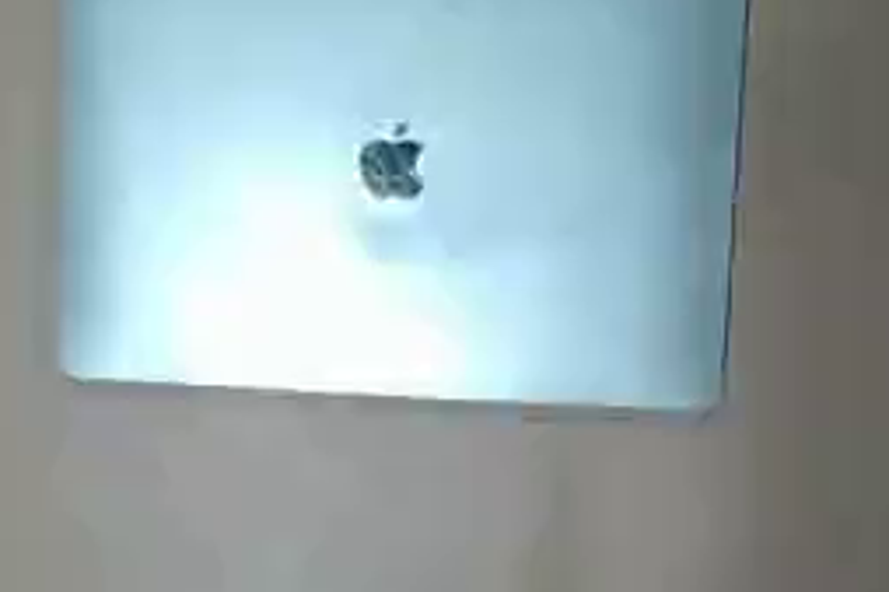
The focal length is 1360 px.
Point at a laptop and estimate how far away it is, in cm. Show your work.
Pixel: (414, 155)
Opposite edges: (63, 144), (735, 171)
Size in pixels = √((735 − 63)² + (171 − 144)²) = 673 px
Physical size ≈ 30.3 cm
Depth = focal length × physical size / size in pixels = 1360 × 30.3 / 673 = 61.2 cm
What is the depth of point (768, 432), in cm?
61.9
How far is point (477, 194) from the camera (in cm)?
61.1
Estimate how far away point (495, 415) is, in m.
0.623
